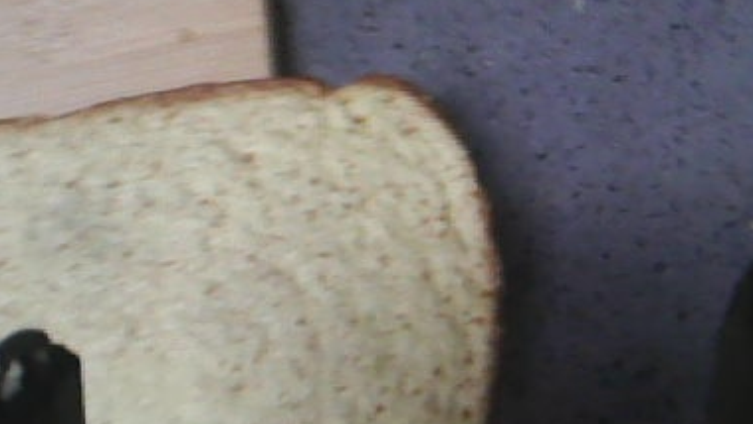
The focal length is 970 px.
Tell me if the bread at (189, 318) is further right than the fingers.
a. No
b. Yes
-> a.
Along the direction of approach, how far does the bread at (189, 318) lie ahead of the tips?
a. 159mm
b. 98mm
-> b.
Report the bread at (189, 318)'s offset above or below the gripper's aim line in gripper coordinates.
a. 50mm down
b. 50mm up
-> a.
